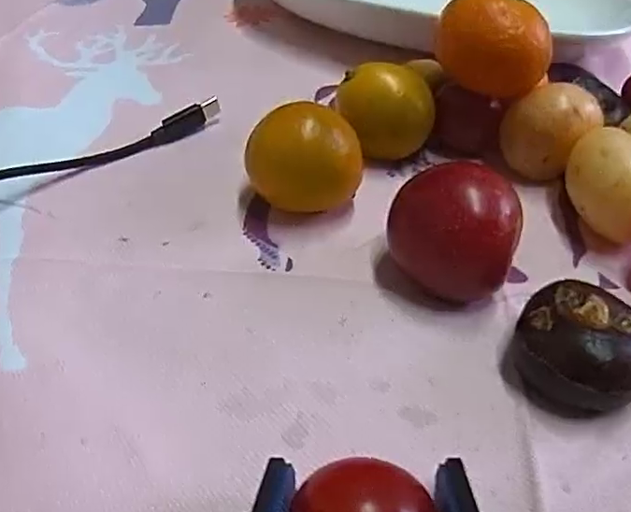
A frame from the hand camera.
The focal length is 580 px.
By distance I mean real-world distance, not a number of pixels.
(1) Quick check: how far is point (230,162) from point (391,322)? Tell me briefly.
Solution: Around 9.5 centimeters.
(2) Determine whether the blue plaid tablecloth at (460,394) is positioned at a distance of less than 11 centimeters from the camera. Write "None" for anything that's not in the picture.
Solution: None
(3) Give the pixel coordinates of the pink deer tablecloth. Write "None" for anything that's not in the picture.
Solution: (45,376)
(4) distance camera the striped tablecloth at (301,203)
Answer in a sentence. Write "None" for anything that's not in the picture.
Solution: None
